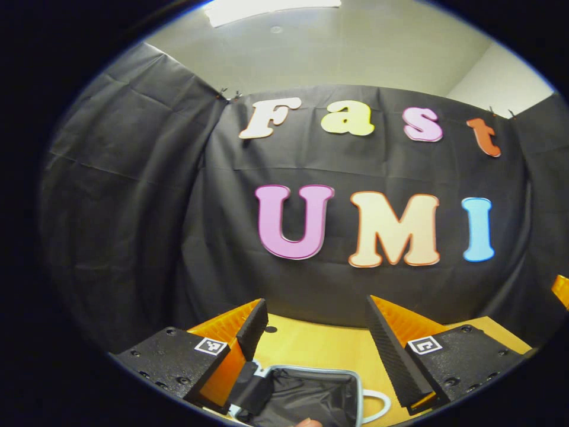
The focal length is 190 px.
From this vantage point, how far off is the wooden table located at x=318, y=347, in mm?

Close to 462 millimetres.

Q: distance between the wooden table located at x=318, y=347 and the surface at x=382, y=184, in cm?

Around 67.2 centimetres.

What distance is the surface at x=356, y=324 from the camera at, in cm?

Looks like 55.8 centimetres.

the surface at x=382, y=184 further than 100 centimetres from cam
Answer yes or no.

no

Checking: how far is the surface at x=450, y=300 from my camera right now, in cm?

It's 42.6 centimetres away.

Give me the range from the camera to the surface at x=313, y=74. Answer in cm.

102.6 centimetres from the camera.

